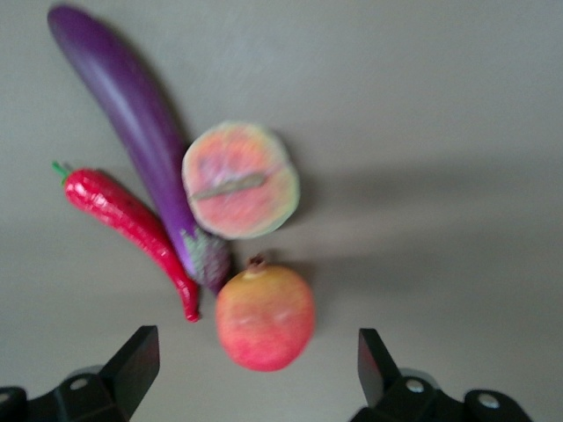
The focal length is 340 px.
In the picture, is the fruit at column 239, row 175 further left or further right than the eggplant? Format: JSON
Answer:
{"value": "right"}
Is the fruit at column 239, row 175 more than 4.7 centimetres in width? Format: JSON
Answer:
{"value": true}
To land on the eggplant, should the fruit at column 239, row 175 move up or down on screen? Format: JSON
Answer:
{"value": "up"}
